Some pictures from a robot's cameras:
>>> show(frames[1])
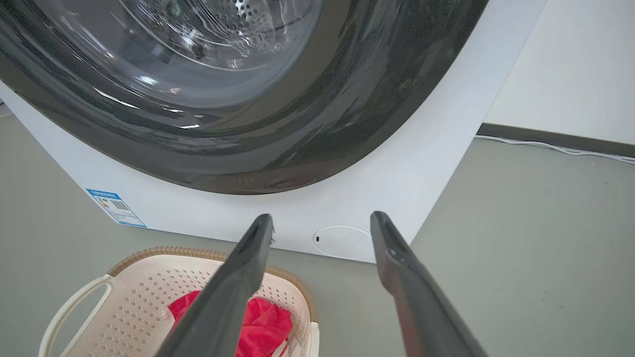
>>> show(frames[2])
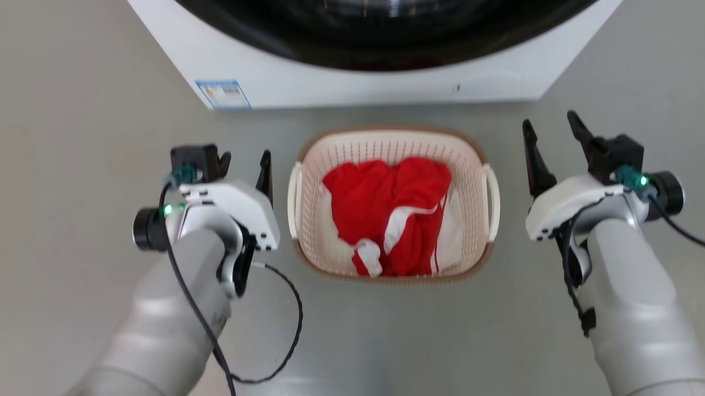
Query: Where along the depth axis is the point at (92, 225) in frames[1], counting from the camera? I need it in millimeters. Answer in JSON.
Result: {"value_mm": 546}
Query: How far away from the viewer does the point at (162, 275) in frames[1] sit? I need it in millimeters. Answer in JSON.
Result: {"value_mm": 367}
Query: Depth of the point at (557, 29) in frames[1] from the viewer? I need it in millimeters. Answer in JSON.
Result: {"value_mm": 513}
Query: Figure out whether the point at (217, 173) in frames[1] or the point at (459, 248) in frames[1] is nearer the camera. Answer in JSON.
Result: {"value": "point at (217, 173) in frames[1]"}
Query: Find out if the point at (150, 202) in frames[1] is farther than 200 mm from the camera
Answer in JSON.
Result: {"value": true}
